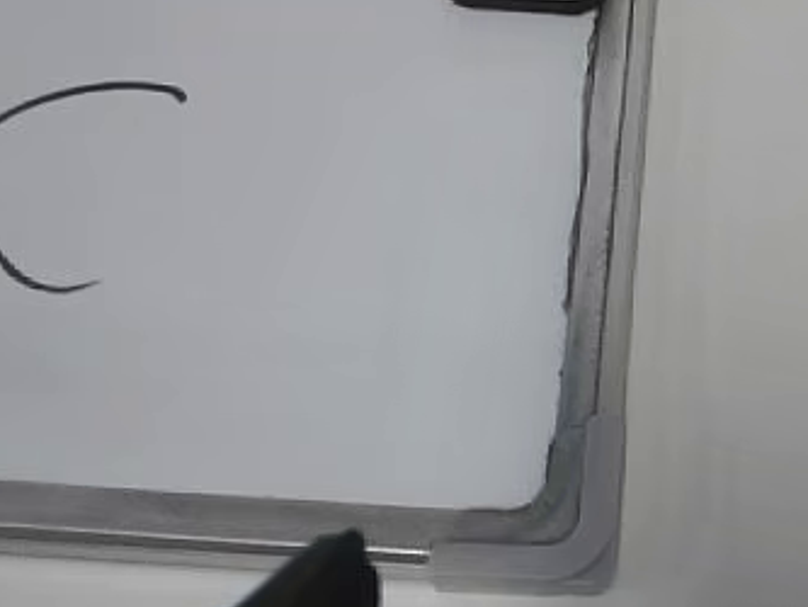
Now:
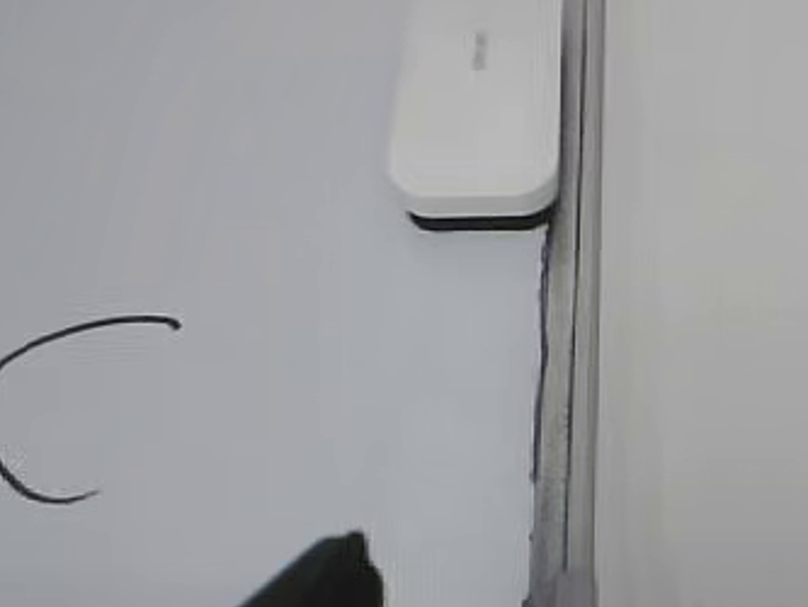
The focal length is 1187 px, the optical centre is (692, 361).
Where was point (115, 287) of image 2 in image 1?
[113, 47]
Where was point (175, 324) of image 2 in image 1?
[180, 95]
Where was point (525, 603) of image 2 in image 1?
[551, 446]
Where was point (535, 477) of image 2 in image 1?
[567, 306]
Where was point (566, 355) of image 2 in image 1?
[609, 170]
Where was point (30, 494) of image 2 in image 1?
[25, 279]
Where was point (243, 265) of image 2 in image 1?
[256, 33]
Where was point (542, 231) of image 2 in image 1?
[590, 19]
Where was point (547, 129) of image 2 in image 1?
out of view
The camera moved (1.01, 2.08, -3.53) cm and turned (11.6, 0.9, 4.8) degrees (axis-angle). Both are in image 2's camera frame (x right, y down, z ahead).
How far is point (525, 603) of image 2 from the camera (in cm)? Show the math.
Match in image 1: (551, 446)
Lens distortion: small
Without the rotation = (551, 446) rotated by (-11.6, -0.9, -4.8) degrees = (545, 708)
Disparity in y = 708 - 603 = 105 px
Pixels from centre = 708 - 361 = 347 px
Depth = (focal length * move down - pixels from centre * move ahead) / disparity = (1187 * 2.08 - 347 * (-3.53)) / 105 = (2468.96 - (-1224.91)) / 105 = 3693.87 / 105 = 35.2 cm
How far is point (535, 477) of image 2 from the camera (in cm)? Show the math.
Match in image 1: (567, 306)
Lens distortion: small
Without the rotation = (567, 306) rotated by (-11.6, -0.9, -4.8) degrees = (552, 559)
Disparity in y = 559 - 477 = 82 px
Pixels from centre = 559 - 361 = 198 px
Depth = (focal length * move down - pixels from centre * move ahead) / disparity = (1187 * 2.08 - 198 * (-3.53)) / 82 = (2468.96 - (-698.94)) / 82 = 3167.9 / 82 = 38.6 cm
